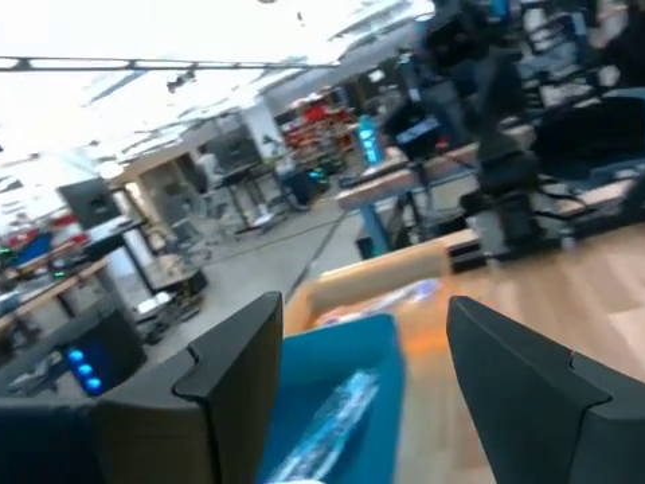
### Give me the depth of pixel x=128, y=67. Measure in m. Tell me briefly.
4.89 m.

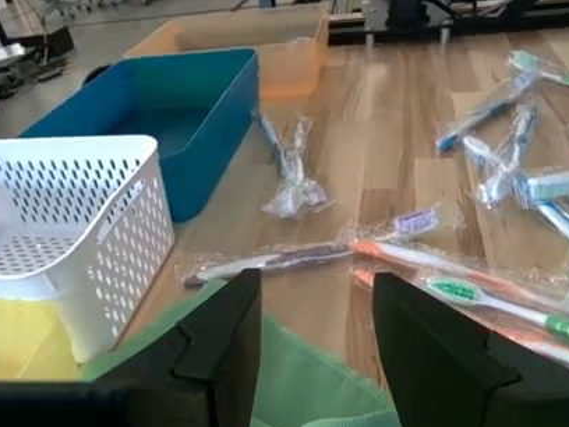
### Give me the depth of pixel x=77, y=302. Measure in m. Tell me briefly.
0.24 m.

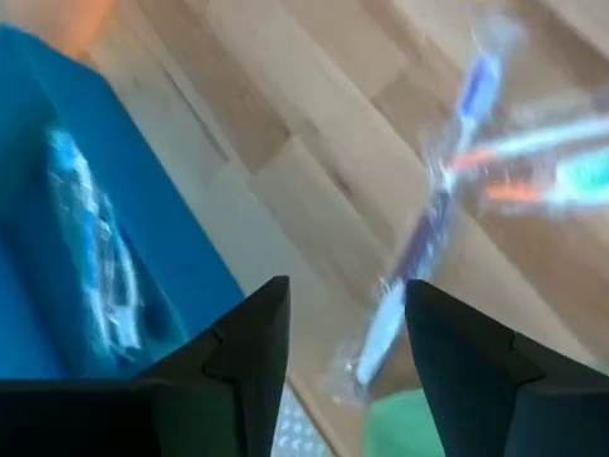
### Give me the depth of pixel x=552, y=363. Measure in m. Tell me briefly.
0.06 m.

